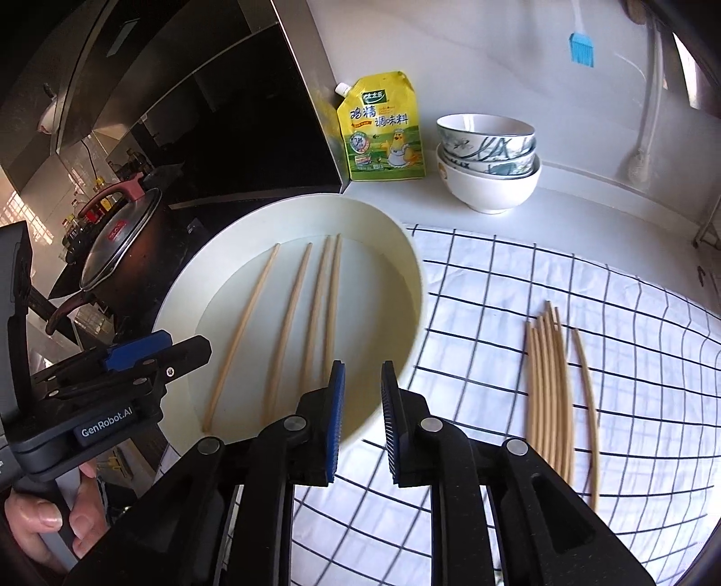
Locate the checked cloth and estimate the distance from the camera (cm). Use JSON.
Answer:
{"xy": [495, 288], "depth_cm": 26.0}

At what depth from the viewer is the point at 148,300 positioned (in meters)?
0.300

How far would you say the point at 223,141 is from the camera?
39.4 centimetres

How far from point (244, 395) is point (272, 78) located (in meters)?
0.396

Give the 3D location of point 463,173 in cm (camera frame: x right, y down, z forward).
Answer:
(11.0, -14.5, 26.2)

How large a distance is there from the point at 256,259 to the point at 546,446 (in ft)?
1.239

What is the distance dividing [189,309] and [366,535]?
0.309 metres

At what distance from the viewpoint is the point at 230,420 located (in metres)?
0.227

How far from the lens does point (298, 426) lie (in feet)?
0.245

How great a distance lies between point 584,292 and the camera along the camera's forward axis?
224 millimetres

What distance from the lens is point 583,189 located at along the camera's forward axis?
29.4 centimetres

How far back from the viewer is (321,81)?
29.6 cm

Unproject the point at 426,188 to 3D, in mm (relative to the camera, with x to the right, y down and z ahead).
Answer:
(96, -178, 381)

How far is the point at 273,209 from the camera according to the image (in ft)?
0.997

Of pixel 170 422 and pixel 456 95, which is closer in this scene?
pixel 170 422

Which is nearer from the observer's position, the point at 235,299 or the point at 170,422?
the point at 170,422

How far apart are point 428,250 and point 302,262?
0.143 metres

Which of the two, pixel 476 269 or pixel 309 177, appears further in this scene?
pixel 309 177

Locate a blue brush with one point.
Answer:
(582, 48)

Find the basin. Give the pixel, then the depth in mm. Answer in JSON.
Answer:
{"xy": [407, 252], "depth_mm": 226}
